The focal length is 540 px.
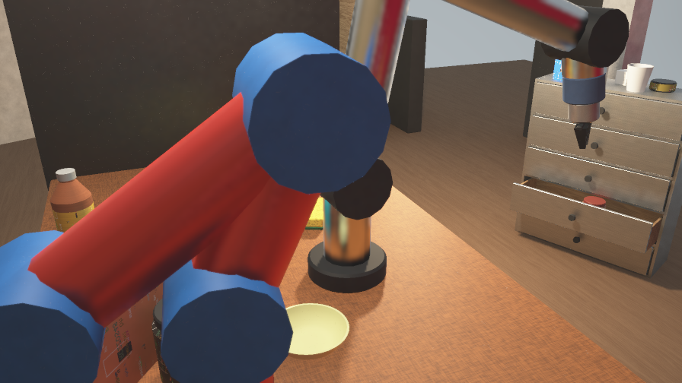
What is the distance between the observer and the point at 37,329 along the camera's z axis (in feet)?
1.319

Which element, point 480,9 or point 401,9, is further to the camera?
point 480,9

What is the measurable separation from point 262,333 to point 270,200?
0.116 meters

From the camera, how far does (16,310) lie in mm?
392

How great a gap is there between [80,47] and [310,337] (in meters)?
0.893

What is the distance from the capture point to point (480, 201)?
276.8 centimetres

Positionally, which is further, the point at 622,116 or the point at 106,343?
the point at 622,116

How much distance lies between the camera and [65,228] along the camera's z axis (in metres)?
0.934

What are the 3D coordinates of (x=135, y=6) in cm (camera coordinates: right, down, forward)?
(-46.8, -42.2, 123.8)

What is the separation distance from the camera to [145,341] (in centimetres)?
68.9

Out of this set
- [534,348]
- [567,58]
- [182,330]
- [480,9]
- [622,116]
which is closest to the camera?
[182,330]

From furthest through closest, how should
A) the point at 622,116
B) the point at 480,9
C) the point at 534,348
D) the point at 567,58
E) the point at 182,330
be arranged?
1. the point at 622,116
2. the point at 567,58
3. the point at 480,9
4. the point at 534,348
5. the point at 182,330

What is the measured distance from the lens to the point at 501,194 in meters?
2.855

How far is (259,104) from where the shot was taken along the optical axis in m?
0.384

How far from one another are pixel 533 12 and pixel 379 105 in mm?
577

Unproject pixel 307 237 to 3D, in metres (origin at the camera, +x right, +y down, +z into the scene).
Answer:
(-0.063, 0.087, 1.034)

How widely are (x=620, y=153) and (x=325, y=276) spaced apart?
5.310 ft

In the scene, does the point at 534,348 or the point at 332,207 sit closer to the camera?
the point at 534,348

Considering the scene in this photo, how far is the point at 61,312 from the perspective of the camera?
402 millimetres

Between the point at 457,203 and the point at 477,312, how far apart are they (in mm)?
1980

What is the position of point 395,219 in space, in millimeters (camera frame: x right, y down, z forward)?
(110, 56, 1103)

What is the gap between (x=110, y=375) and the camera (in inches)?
24.84

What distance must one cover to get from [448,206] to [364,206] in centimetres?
196.9
